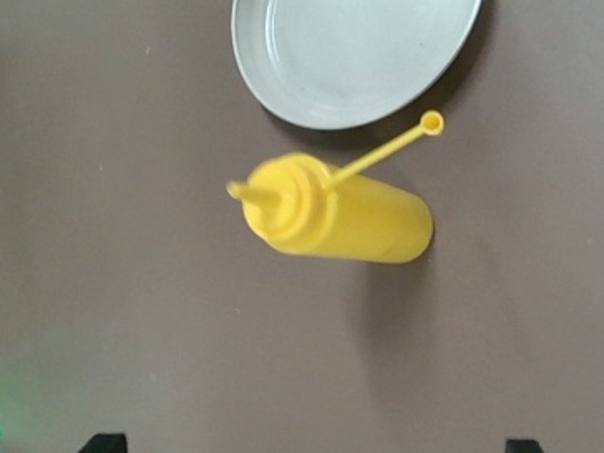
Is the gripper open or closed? The gripper is open.
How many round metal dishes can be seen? One, partly in view
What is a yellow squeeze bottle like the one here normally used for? It is normally used for holding and squeezing out a sauce such as mustard.
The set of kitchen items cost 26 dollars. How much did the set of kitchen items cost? The set cost 26 dollars.
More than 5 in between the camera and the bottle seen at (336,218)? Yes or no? yes
